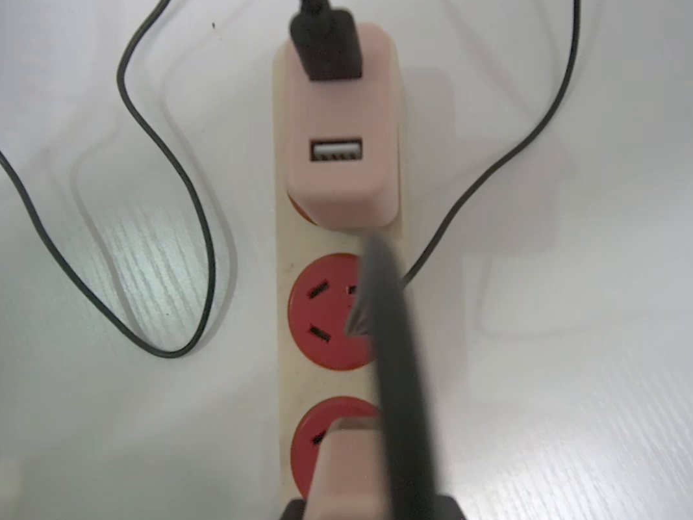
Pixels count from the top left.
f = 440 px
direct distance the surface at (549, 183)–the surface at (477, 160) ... 30 mm
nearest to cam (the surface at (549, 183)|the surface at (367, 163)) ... the surface at (367, 163)
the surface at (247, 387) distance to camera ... 187 mm
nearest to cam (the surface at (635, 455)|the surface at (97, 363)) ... the surface at (635, 455)
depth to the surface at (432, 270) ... 179 mm
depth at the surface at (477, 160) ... 181 mm
